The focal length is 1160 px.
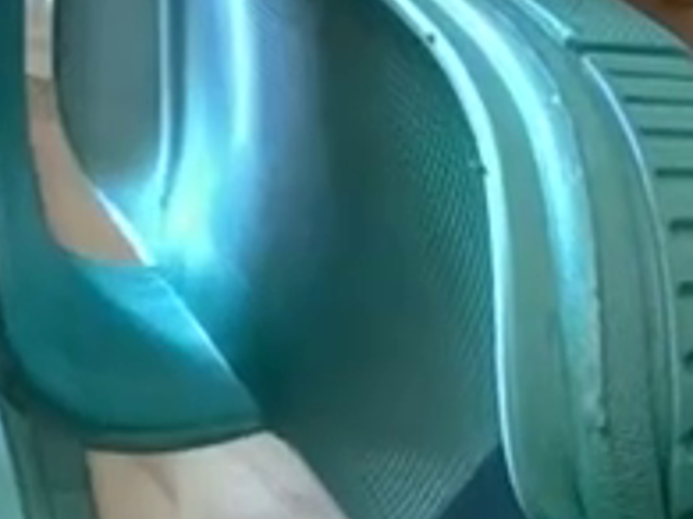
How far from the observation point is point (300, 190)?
18.8cm

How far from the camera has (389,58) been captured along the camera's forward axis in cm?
16.1

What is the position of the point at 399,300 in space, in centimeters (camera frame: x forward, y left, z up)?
(17.0, -0.8, -0.6)

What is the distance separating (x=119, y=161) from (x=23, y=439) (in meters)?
0.23

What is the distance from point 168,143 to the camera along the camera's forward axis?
223mm

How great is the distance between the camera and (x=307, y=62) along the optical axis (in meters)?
0.18

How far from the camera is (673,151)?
0.09 m

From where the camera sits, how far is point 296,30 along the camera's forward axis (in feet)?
0.59

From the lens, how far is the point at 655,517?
79mm

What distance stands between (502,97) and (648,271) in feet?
0.07

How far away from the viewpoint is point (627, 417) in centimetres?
7.9

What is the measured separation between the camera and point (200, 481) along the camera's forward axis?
342 mm

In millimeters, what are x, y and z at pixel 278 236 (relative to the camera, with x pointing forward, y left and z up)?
(196, 10, 4)

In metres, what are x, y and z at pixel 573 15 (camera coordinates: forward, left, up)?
(0.104, -0.021, 0.022)
